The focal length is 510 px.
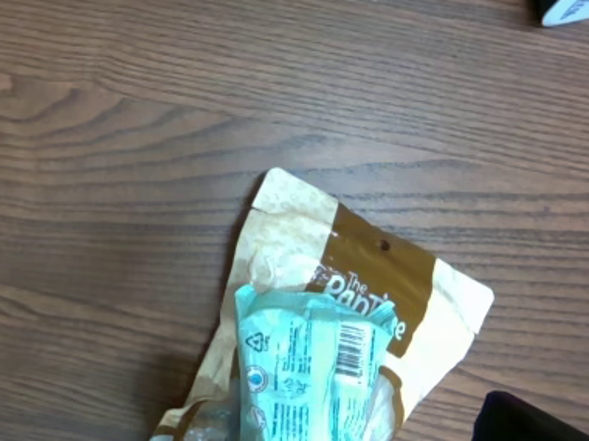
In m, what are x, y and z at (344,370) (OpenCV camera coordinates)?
(0.023, 0.072, 0.243)

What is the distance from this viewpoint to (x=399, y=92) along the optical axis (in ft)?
1.021

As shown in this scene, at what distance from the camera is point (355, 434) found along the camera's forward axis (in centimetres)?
24.0

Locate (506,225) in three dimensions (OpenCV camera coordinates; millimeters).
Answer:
(124, 3, 318)

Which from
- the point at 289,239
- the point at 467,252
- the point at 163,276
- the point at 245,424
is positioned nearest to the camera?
the point at 245,424

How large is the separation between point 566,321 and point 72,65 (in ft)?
1.085

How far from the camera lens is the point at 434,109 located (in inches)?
12.35

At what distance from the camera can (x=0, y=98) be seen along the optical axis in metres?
0.278

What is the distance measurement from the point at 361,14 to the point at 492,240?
6.09 inches

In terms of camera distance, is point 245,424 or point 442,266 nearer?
point 245,424

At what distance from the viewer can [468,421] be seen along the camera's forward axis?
31.1 cm

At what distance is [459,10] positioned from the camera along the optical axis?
31.8 cm

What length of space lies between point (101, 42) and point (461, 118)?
0.217 m

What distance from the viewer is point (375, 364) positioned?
25.1 cm

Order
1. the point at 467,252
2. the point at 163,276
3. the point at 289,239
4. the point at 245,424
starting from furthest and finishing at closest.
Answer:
1. the point at 467,252
2. the point at 163,276
3. the point at 289,239
4. the point at 245,424

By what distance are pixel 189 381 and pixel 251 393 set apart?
0.222 ft

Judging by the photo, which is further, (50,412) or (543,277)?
(543,277)

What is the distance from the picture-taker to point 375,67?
12.19 inches

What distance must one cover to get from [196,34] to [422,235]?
0.587 feet

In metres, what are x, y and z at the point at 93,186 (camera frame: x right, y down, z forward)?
(-0.118, -0.020, 0.284)

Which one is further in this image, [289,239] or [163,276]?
[163,276]

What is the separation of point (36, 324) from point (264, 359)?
142mm

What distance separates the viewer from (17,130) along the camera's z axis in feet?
0.914
